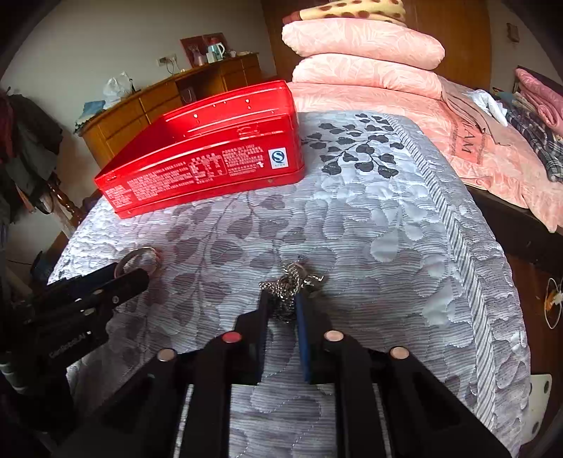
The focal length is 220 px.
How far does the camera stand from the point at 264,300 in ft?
0.35

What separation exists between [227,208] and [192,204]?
0.158 feet

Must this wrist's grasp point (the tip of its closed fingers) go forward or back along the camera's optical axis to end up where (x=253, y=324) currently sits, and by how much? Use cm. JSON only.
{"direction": "back", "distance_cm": 4.1}

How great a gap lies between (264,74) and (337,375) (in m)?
4.10

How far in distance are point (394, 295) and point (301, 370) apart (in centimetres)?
7.2

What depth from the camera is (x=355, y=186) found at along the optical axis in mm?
188

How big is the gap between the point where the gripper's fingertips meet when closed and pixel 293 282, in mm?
12

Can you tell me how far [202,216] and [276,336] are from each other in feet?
0.44

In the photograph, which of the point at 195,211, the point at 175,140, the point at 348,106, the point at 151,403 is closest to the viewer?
the point at 151,403

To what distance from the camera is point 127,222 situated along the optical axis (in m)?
0.22

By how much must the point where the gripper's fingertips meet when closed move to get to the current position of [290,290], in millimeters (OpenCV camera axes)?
(4, -6, -2)

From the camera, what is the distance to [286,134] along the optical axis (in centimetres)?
16.7

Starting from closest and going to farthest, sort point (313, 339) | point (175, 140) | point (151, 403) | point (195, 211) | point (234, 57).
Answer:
point (151, 403) < point (313, 339) < point (195, 211) < point (175, 140) < point (234, 57)

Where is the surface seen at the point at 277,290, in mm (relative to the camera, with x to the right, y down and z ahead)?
(-3, 30, 128)

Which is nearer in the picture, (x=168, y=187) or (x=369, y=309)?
(x=369, y=309)

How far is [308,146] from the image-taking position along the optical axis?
0.25 metres

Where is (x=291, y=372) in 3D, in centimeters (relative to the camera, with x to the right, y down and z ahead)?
(0.5, 7.2, 10.2)

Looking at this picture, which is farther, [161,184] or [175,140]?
[175,140]

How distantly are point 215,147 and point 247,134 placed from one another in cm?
3.2

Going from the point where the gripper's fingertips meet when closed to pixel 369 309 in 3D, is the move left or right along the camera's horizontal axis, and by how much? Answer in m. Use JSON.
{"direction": "right", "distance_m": 0.051}

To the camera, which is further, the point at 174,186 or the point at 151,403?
the point at 174,186

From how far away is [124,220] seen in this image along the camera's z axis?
230 mm

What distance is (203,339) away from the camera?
0.12 m

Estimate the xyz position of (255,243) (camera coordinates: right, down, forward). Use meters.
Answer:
(-0.020, 0.002, 0.165)

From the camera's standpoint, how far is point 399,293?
11.8 centimetres

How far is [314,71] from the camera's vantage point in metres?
0.68
